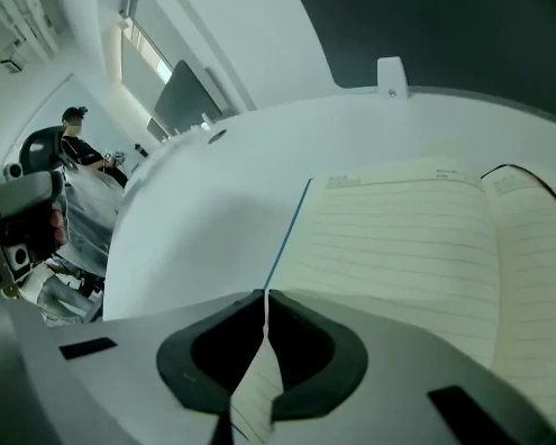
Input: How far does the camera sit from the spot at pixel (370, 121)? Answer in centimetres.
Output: roughly 18.5 centimeters
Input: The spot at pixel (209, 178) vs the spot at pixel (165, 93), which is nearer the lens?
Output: the spot at pixel (209, 178)
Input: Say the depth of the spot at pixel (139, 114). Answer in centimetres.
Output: roughly 153.6 centimeters
